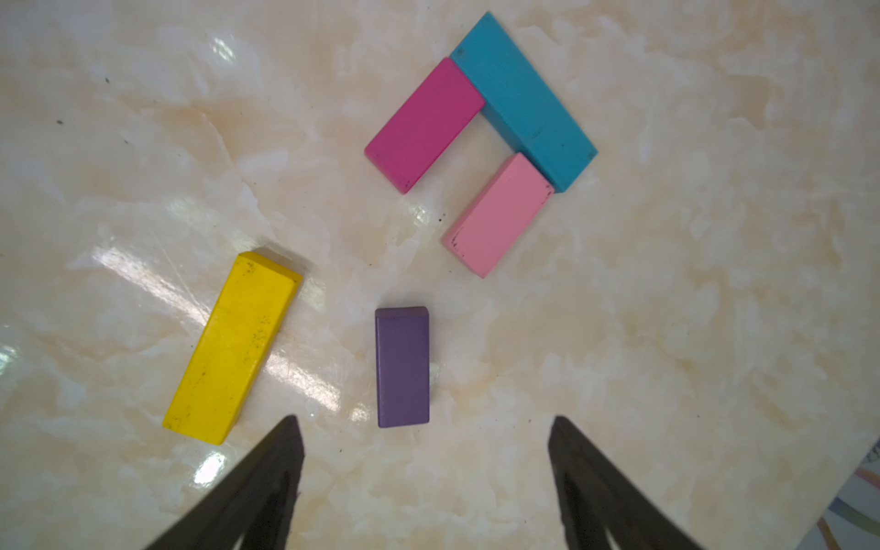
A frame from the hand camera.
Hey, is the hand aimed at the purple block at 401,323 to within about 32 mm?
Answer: Yes
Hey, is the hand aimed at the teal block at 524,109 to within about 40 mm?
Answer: No
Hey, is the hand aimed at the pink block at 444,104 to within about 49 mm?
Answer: No
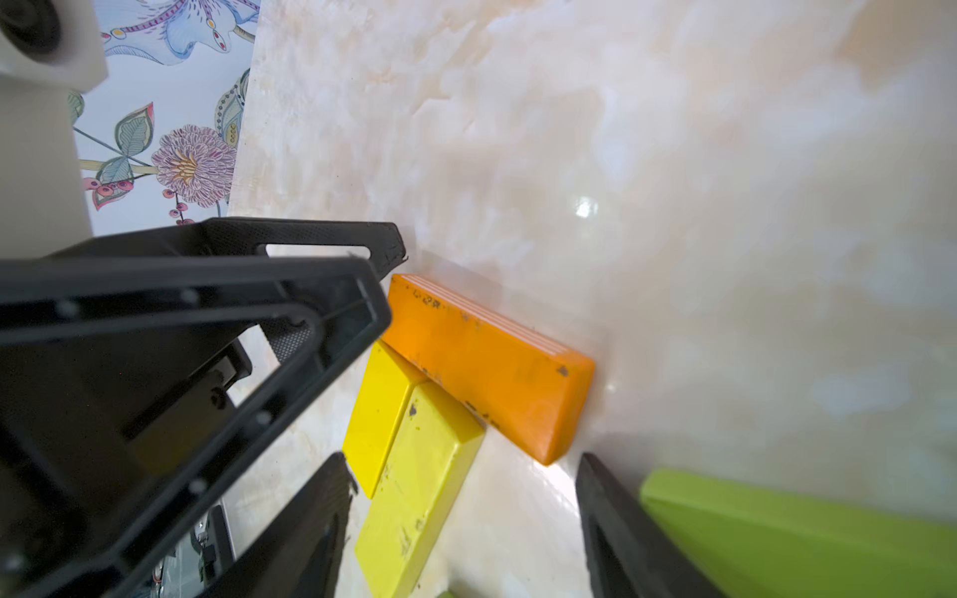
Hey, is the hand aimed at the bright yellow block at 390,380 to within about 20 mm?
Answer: No
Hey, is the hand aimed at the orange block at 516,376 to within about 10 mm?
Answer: No
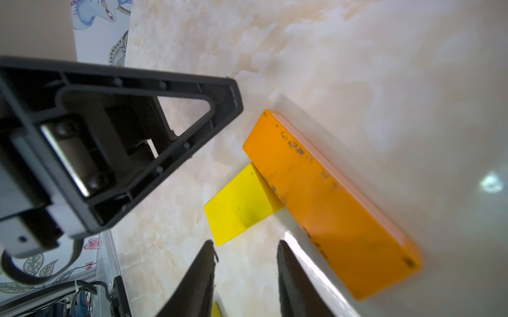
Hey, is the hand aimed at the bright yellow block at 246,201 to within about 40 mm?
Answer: Yes
